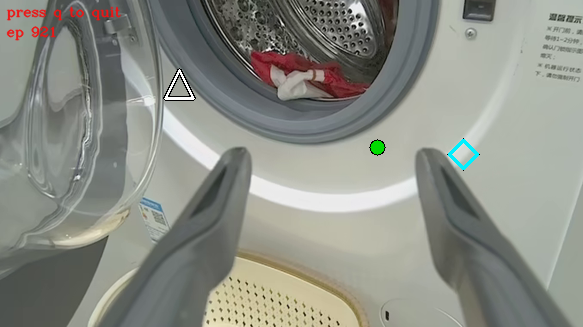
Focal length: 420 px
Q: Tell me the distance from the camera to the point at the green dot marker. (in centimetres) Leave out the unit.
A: 38.5
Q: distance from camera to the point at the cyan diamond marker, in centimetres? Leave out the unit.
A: 32.9
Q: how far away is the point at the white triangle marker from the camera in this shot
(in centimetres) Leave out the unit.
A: 48.5
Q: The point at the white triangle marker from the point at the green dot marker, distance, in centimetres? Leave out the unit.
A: 24.2
